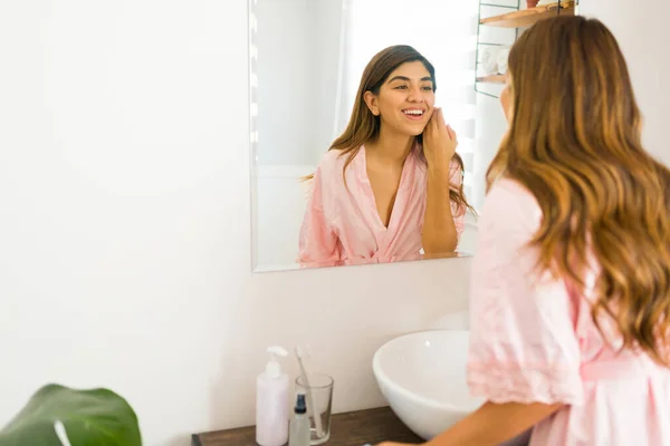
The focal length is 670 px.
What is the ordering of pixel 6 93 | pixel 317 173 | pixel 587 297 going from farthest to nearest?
pixel 317 173 → pixel 6 93 → pixel 587 297

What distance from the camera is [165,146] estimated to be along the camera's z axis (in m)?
1.31

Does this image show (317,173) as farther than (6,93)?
Yes

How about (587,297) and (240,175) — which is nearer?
(587,297)

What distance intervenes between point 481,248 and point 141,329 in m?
0.71

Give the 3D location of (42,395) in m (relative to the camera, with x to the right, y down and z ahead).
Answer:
(-0.29, 0.17, 0.66)

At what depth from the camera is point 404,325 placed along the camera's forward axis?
156cm

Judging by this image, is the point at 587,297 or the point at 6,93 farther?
the point at 6,93

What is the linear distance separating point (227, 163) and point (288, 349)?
0.43 metres

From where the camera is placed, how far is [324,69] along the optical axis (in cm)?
137

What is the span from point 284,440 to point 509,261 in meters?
0.65

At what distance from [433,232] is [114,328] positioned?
72 cm

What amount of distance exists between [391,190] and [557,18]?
542 millimetres

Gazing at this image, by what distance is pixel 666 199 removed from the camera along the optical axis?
41.6 inches

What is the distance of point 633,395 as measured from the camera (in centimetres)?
104

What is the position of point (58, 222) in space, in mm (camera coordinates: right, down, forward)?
(-518, -1, 1262)

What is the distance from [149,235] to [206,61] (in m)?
0.36

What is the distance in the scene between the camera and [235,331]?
4.65 ft

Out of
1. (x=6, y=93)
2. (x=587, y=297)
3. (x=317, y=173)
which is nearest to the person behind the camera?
(x=587, y=297)

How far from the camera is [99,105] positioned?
4.11 feet

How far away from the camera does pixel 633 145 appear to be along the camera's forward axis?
105 centimetres

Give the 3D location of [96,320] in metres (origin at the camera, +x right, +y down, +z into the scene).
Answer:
(-0.47, 0.19, 1.32)

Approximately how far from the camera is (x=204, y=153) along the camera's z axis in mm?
1334
